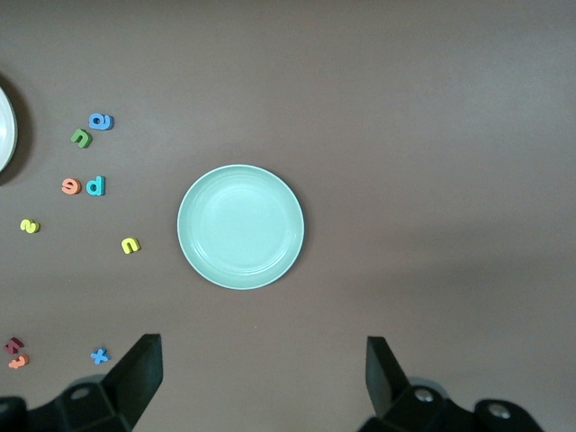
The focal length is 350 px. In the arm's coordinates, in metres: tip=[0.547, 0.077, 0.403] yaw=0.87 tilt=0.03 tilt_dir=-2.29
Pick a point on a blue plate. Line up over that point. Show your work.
Blue plate: at (240, 220)
Spot straight below the gripper: (289, 226)
Error right in the picture ≈ -0.079 m
Error up in the picture ≈ 0.010 m
Picture right, in the arm's axes = (cos(yaw), sin(yaw)) = (cos(0.87), sin(0.87)) = (0.645, 0.764)
Picture up, in the arm's axes = (-sin(yaw), cos(yaw)) = (-0.764, 0.645)
Move = error right · picture right + error up · picture up = -0.079 · (0.645, 0.764) + 0.010 · (-0.764, 0.645) = (-0.059, -0.054) m
Target = tip + move = (0.547, 0.077) + (-0.059, -0.054) = (0.488, 0.023) m
Length of the move = √((-0.059)² + (-0.054)²) = 0.080 m
Lined up before moving (within 0.02 m)? 0.080 ≥ 0.02, so no
